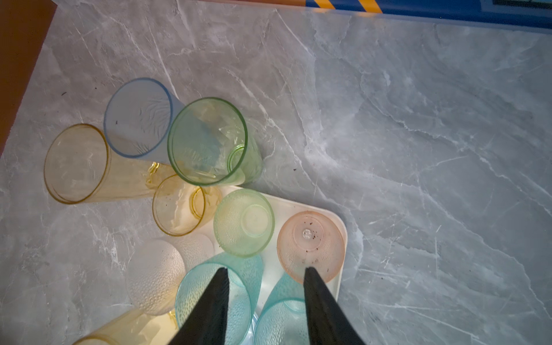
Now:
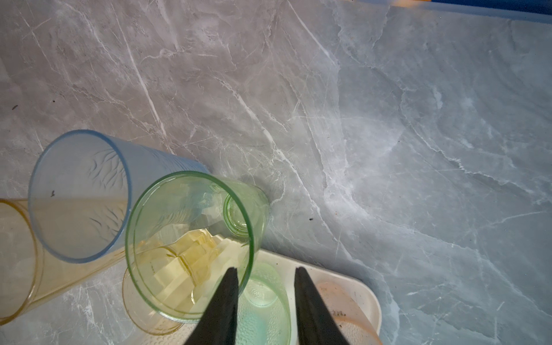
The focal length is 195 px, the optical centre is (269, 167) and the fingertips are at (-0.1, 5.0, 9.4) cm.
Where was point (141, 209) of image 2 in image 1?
[178, 122]
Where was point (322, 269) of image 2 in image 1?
[302, 203]
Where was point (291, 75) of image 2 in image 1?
[280, 65]
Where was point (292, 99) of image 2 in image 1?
[280, 81]
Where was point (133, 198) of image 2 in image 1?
[173, 117]
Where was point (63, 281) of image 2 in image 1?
[116, 190]
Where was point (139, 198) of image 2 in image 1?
[178, 115]
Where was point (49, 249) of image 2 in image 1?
[116, 151]
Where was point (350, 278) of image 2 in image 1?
[324, 209]
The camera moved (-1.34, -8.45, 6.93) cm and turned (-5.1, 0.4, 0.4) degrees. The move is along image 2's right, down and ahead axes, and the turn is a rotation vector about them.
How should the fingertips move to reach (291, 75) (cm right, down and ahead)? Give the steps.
Same point in image 1: (280, 65)
Lens distortion: small, but non-square pixels can throw off triangulation
Depth by eye ≈ 25.4 cm
Right of the camera ≈ 2.9 cm
Down from the camera ≈ -11.2 cm
Offset = (right, down, depth) − fingertips = (2.9, -11.2, 25.4) − (-0.1, 5.0, 9.4) = (3.0, -16.2, 16.0) cm
Would closing now pinch that exact spot? no
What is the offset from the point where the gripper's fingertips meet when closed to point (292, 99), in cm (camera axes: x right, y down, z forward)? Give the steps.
Same point in image 1: (280, 81)
Lens distortion: small, but non-square pixels can throw off triangulation
Depth by eye ≈ 25.3 cm
Right of the camera ≈ 3.0 cm
Down from the camera ≈ -8.3 cm
Offset = (right, down, depth) − fingertips = (3.0, -8.3, 25.3) − (-0.1, 5.0, 9.4) = (3.1, -13.3, 15.9) cm
Would closing now pinch that exact spot? no
